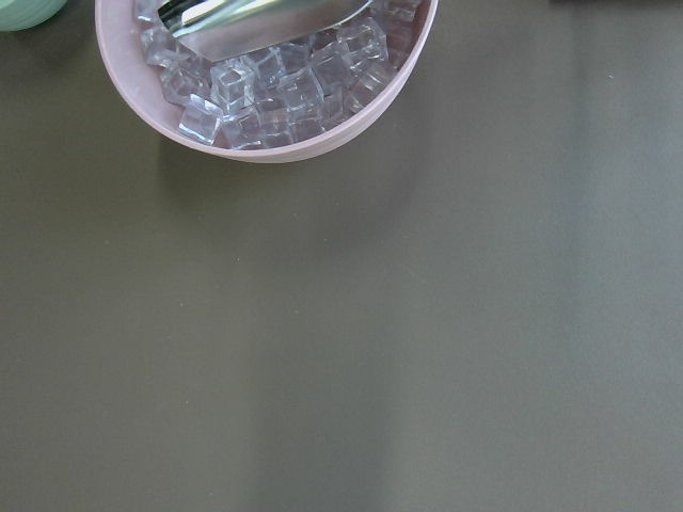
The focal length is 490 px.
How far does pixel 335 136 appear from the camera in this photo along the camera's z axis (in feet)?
0.87

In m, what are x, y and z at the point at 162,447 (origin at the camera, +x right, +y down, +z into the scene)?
(-0.128, 0.138, 0.352)

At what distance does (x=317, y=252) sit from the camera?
1.153 feet

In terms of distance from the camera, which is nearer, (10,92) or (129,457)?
(129,457)

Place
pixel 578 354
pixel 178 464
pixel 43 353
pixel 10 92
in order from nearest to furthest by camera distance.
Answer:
pixel 578 354, pixel 178 464, pixel 43 353, pixel 10 92

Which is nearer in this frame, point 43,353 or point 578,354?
point 578,354

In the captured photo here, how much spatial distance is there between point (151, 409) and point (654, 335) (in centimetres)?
34.5

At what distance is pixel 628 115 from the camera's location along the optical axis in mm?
332

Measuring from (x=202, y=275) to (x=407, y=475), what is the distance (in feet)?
0.65

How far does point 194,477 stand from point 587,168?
1.128 feet

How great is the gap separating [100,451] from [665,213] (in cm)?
42.4

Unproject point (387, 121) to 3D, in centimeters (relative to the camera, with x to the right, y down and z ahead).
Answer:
(3.2, -9.6, 35.5)

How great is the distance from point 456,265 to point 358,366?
9.7cm

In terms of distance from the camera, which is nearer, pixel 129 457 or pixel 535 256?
pixel 535 256

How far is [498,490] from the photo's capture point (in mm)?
317

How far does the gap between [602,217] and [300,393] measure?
0.772 ft

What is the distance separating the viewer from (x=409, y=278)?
340mm

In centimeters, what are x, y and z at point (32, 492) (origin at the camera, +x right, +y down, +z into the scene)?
(-22.9, 17.6, 36.2)

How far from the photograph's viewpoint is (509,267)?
0.33 meters

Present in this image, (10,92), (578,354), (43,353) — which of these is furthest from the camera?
(10,92)

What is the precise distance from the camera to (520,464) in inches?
12.48

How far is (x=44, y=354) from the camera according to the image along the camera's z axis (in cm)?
37.2

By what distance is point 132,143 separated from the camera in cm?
38.2
